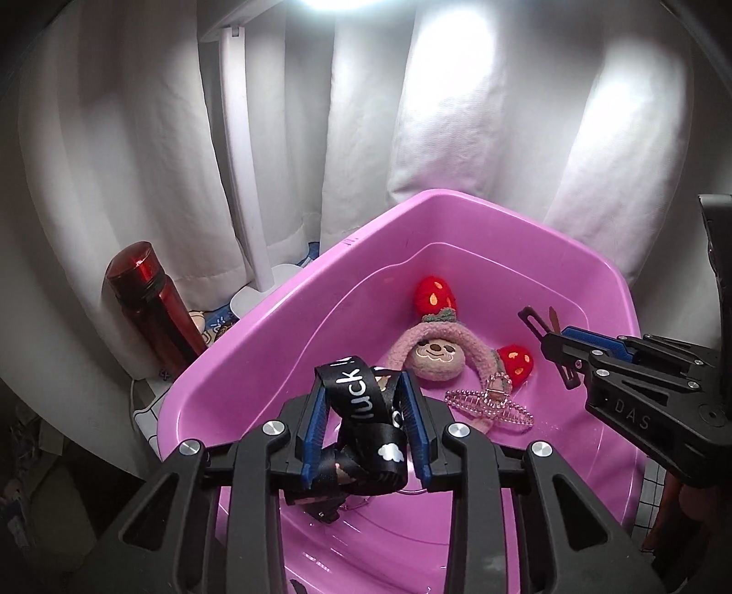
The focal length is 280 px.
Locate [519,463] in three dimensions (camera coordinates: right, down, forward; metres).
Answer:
(0.045, 0.046, 0.063)

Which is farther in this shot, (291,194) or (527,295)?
(291,194)

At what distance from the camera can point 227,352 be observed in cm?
13.5

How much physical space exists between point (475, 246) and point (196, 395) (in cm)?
31.1

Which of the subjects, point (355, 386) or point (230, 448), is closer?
point (230, 448)

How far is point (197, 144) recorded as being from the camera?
0.232 m

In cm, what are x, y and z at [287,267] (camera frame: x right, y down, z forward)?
(-13.0, -6.5, 45.1)

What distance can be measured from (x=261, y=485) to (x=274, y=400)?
0.137m

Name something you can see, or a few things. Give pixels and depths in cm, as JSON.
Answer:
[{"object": "pink basin", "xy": [457, 201], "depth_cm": 29.2}, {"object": "black strap", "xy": [361, 402], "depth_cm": 10.2}, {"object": "white lamp post", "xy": [242, 182], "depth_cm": 28.9}, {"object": "red bottle", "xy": [151, 311], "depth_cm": 23.0}, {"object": "pink plush headband", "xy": [441, 330], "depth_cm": 31.4}]

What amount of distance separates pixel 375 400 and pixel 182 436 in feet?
0.312

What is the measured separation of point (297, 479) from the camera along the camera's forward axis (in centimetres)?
6.3

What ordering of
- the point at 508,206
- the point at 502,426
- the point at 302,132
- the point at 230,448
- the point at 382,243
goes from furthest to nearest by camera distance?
the point at 302,132 → the point at 508,206 → the point at 502,426 → the point at 382,243 → the point at 230,448

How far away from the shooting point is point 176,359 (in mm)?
280

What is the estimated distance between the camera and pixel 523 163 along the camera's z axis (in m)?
0.283

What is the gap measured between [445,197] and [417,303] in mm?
130

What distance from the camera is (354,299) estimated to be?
9.23 inches

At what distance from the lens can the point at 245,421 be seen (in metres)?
0.160

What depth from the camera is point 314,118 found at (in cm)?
34.7
